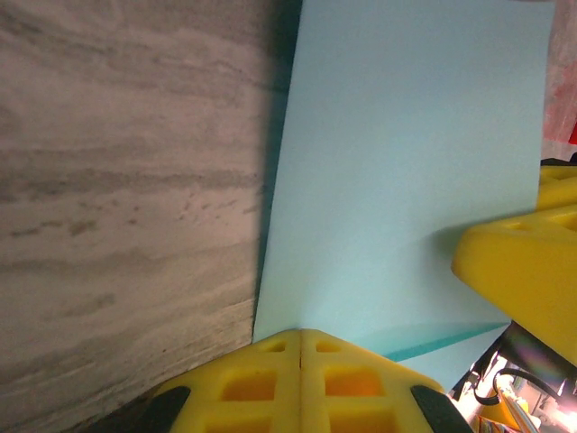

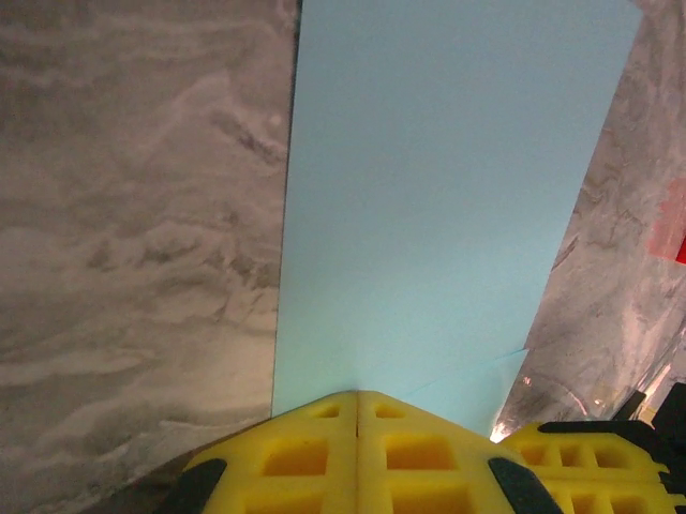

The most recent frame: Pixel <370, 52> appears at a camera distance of 7 centimetres.
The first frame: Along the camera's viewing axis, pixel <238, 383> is 7 centimetres out.
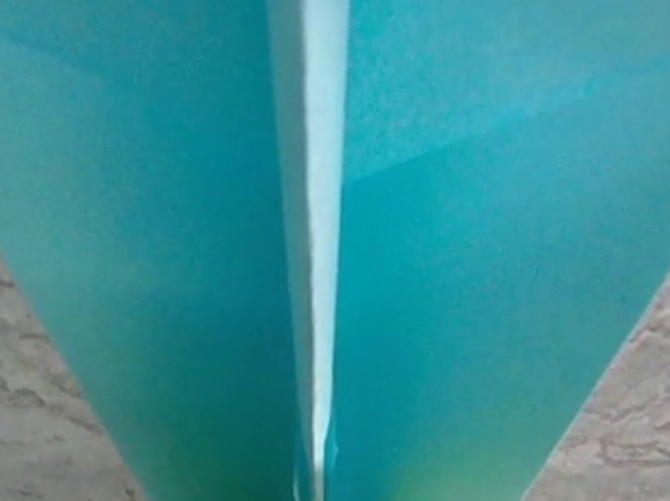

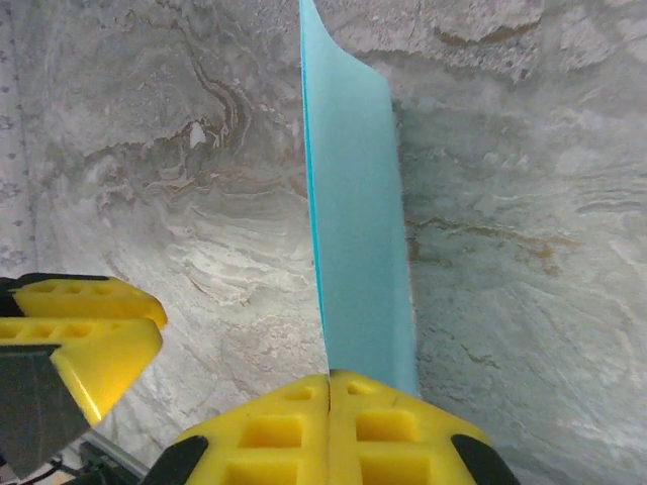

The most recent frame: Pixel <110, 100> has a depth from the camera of 39 centimetres.
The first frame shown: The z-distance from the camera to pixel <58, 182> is 4 centimetres.
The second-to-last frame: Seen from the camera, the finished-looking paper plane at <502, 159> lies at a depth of 11 centimetres.
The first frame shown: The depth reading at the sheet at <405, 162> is 9 centimetres.
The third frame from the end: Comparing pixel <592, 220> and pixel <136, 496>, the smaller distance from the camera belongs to pixel <136, 496>.
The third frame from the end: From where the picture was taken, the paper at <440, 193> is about 9 centimetres away.
